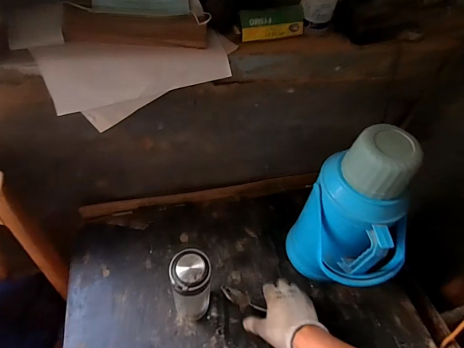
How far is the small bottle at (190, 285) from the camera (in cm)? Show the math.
Edges: (190, 248), (190, 321)
True size ≈ 13.4 cm
Size in pixels = 321 - 248 = 73 px
Focal length ≈ 310 px
Distance from the camera = focal length * true size / size in pixels = 310 * 13.4 / 73 = 56.9 cm
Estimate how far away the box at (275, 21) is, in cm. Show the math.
Edges: (240, 27), (303, 20)
True size ≈ 11.1 cm
Size in pixels = sqrt((303 - 240)^2 + (27 - 20)^2) = 63 px
Distance from the camera = focal length * true size / size in pixels = 310 * 11.1 / 63 = 54.6 cm
